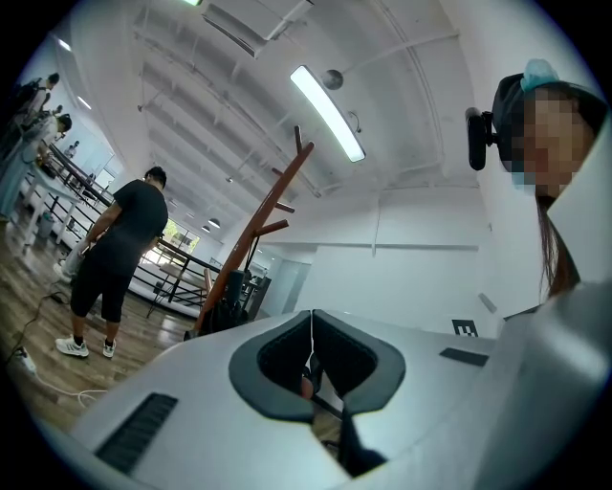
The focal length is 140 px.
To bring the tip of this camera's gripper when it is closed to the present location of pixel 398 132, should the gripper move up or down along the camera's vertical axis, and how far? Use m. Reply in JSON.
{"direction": "up", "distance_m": 1.502}

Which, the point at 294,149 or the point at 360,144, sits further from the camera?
the point at 294,149

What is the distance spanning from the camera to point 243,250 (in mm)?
316

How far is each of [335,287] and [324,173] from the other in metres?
2.160

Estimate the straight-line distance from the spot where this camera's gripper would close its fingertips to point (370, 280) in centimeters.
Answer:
185.6

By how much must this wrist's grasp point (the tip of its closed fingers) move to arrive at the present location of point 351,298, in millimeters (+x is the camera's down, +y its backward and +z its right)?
(669, -1667, 567)

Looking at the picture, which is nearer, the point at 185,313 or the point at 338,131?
the point at 338,131

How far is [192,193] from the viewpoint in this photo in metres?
5.183

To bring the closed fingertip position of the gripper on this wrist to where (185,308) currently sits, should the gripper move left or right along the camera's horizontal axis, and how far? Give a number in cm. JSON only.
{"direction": "left", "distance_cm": 209.5}

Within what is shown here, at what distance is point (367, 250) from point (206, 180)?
5437 millimetres

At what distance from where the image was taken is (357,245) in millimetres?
2081

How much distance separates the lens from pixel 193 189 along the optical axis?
4.838 m

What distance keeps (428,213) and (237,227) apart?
6.483 meters

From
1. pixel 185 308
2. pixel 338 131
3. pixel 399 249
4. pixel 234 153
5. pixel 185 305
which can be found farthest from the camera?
pixel 234 153

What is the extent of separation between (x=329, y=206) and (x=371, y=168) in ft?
3.552

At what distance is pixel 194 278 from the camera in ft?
6.266

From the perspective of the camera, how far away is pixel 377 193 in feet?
7.180

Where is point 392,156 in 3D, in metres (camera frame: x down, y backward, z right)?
(-1.297, -1.781, 1.269)

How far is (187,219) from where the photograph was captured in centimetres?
537.9

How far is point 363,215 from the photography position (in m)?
2.224

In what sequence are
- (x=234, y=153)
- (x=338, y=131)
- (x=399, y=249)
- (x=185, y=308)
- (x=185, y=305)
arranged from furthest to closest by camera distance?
(x=234, y=153) → (x=185, y=305) → (x=185, y=308) → (x=399, y=249) → (x=338, y=131)

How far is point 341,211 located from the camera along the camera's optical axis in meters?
2.598

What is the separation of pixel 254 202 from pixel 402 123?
4.569 metres

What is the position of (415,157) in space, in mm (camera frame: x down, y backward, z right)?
(-1237, -1607, 1554)

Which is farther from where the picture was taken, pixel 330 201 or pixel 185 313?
pixel 330 201

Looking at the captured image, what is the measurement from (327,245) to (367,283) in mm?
963

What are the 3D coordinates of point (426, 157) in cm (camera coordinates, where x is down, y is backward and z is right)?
(-121.3, -151.4, 167.3)
